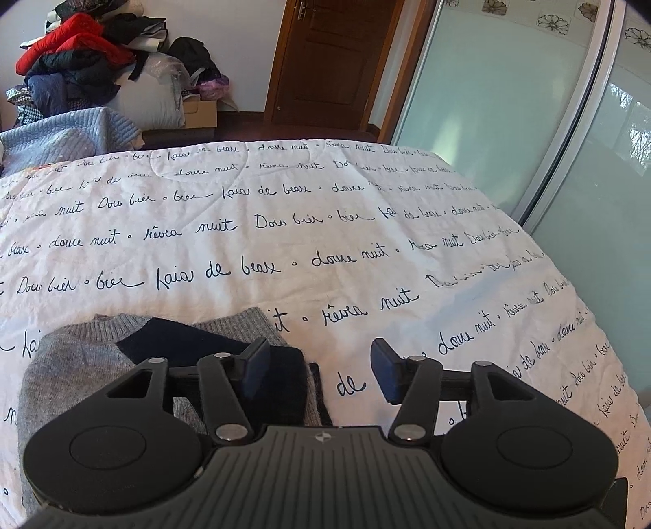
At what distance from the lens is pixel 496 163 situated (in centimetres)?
86.6

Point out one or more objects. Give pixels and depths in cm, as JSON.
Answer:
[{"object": "cardboard box", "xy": [198, 111], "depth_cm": 155.5}, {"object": "wooden door", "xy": [330, 61], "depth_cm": 193.3}, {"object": "small grey knit sweater", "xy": [84, 367], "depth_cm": 15.3}]

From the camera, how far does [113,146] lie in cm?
60.6

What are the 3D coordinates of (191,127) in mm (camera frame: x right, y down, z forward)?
(-791, -877, 1570)

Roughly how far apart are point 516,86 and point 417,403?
42.87 inches

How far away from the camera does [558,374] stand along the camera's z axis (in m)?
0.264

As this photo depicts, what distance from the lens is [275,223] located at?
34.1 centimetres

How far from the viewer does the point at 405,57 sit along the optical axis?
109.9cm

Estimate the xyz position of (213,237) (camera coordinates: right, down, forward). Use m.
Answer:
(-0.114, -0.038, 0.304)

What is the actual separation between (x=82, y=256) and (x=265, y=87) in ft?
7.300

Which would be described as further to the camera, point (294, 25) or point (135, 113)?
point (294, 25)

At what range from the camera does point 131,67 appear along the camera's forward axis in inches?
45.26

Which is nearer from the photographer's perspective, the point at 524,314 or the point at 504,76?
the point at 524,314

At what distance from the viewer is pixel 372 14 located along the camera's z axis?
170.4 cm

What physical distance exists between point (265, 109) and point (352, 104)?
29.12 inches

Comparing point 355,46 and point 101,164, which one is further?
point 355,46

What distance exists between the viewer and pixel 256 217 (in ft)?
1.122

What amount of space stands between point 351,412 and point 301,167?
1.195ft
